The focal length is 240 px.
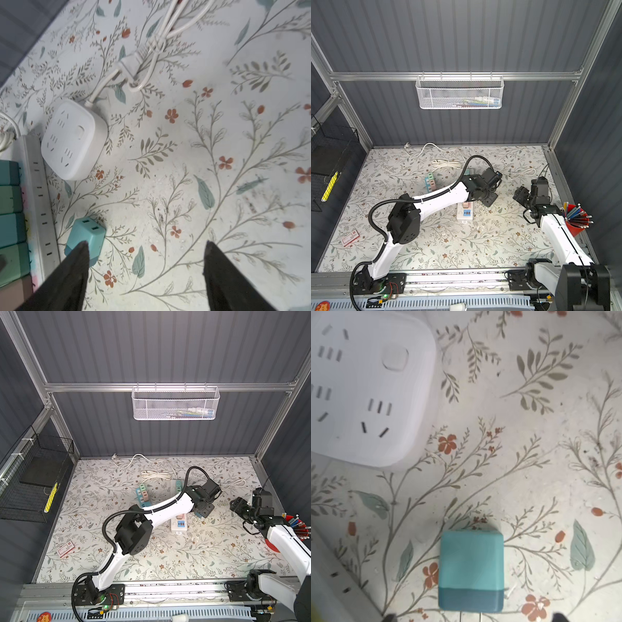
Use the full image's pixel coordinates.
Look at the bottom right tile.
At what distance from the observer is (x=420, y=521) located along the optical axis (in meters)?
0.179

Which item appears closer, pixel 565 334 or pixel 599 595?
pixel 599 595

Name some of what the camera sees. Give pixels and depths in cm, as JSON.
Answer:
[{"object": "teal plug", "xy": [471, 572], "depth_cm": 14.6}, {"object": "square white socket block", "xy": [357, 383], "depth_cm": 16.7}]

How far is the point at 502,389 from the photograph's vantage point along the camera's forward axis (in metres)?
0.188

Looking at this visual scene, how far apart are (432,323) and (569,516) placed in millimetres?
171

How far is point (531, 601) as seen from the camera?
0.164m

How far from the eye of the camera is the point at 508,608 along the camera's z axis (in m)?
0.165

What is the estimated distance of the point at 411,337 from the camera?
0.168m

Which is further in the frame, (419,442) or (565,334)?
(565,334)

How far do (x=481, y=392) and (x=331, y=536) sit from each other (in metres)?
0.152

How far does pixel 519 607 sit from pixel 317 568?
137 millimetres

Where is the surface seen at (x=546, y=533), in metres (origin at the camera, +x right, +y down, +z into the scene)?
(0.057, 0.045, 0.170)

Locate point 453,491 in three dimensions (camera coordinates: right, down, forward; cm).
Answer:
(-0.9, 1.8, 18.1)

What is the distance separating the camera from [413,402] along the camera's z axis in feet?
0.528

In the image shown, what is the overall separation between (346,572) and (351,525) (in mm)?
31

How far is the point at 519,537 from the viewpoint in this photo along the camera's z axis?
172 mm

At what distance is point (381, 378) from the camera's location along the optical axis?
166 mm
